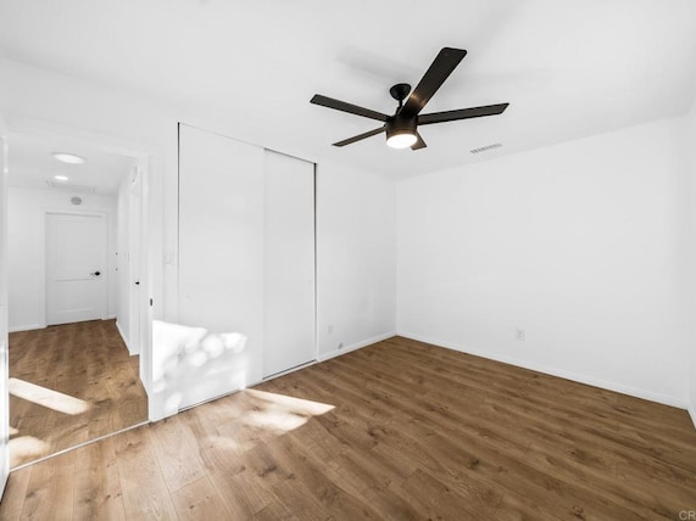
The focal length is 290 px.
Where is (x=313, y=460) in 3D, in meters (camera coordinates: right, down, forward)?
(-0.23, 1.32, 1.89)

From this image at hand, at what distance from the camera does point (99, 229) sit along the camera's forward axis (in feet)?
17.5

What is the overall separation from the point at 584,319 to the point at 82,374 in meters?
5.41

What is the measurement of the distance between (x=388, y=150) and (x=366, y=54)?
172 centimetres

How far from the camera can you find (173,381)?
2.32 meters

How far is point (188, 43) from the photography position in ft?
5.33

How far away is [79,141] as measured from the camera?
1917mm

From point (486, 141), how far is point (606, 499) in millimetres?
2994

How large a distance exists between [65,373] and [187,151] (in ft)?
9.33

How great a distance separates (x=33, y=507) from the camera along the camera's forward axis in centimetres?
145

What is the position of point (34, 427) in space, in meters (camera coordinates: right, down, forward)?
(-2.39, 1.28, 2.07)

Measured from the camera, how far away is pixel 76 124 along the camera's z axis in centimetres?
189

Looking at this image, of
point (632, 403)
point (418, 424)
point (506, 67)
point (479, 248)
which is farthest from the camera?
point (479, 248)

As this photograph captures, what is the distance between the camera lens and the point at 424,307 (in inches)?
176

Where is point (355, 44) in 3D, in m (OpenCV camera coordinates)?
(0.03, -1.24, 1.68)

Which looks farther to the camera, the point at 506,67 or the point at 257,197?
the point at 257,197

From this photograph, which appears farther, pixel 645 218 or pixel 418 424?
pixel 645 218

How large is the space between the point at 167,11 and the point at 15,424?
3091mm

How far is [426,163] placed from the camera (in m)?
3.94

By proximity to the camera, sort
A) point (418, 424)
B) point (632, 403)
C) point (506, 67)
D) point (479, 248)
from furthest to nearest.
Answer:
point (479, 248), point (632, 403), point (418, 424), point (506, 67)

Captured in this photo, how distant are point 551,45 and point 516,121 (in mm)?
1038

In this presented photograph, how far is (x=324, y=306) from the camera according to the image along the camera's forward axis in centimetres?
373

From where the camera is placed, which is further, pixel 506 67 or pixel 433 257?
pixel 433 257
